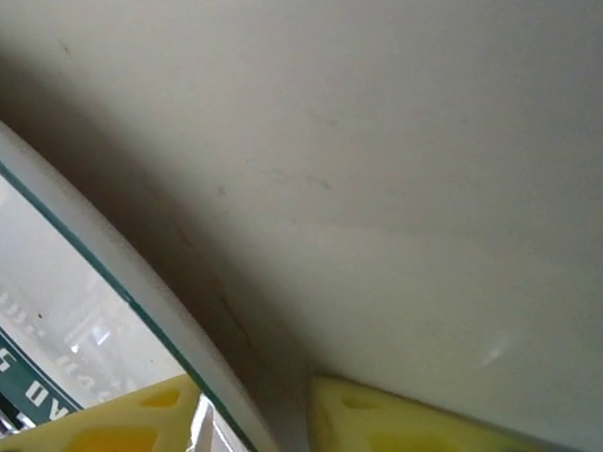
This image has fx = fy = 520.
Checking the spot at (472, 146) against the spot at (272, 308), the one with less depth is the spot at (472, 146).
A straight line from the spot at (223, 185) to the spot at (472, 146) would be 34 millimetres long.
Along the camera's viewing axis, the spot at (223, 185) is 69 millimetres out.
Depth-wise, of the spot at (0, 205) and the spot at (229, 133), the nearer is the spot at (229, 133).
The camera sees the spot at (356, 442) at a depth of 68 millimetres.
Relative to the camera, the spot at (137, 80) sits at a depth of 65 millimetres.
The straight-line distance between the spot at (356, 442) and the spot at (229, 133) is 42 millimetres.
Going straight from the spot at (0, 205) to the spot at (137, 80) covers 66 millimetres.
